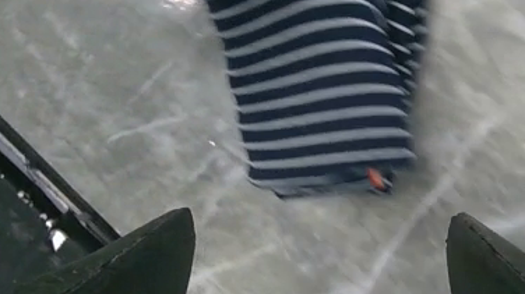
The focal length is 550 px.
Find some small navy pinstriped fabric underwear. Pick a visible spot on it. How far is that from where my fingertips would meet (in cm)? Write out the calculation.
Where the fingertips would meet: at (316, 225), depth ≈ 14.9 cm
Small navy pinstriped fabric underwear: at (317, 20), depth ≈ 17.5 cm
Ahead = object depth - fingertip depth = 17.5 - 14.9 = 2.6 cm
Right of the fingertips ≈ -0.1 cm
Down from the fingertips ≈ -6.2 cm
Straight-line distance = √(ahead² + right² + down²) = √(2.6² + (-0.1)² + (-6.2)²) = 6.7 cm
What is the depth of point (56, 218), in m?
0.256
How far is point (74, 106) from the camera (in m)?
0.244
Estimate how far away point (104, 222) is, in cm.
25.1
